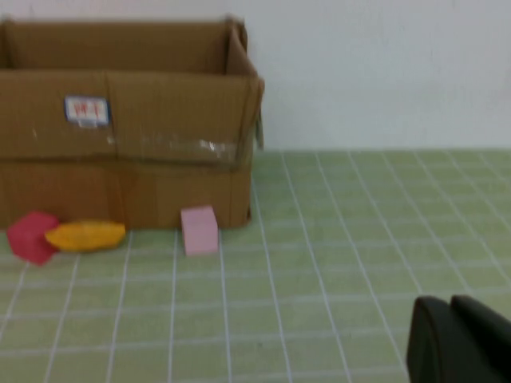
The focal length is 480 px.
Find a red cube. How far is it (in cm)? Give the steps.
Pixel: (25, 234)
Edge pixels: (29, 261), (34, 212)
Apparent size = √((34 − 29)² + (261 − 212)²) = 49 px
Physical size ≈ 5.0 cm
Distance from the camera = focal length × physical size / apparent size = 480 × 5.0 / 49 = 49.0 cm
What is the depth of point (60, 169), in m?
0.48
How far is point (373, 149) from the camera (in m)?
0.74
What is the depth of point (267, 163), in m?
0.69
